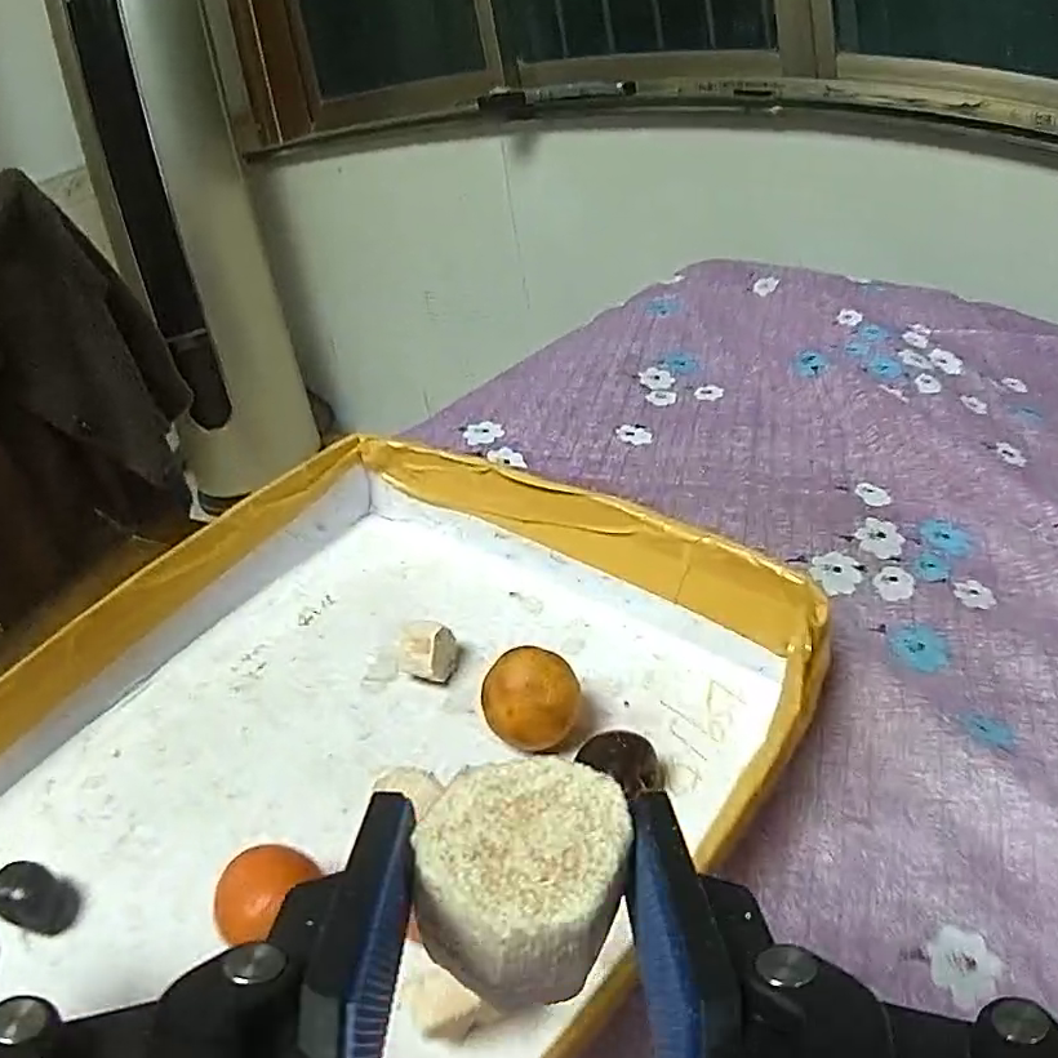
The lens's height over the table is 19.6 centimeters.
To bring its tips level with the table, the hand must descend 8.5 centimeters.
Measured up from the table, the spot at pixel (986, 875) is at 0.0 centimeters.
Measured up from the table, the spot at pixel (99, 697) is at 1.9 centimeters.
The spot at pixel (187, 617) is 2.4 centimeters above the table.
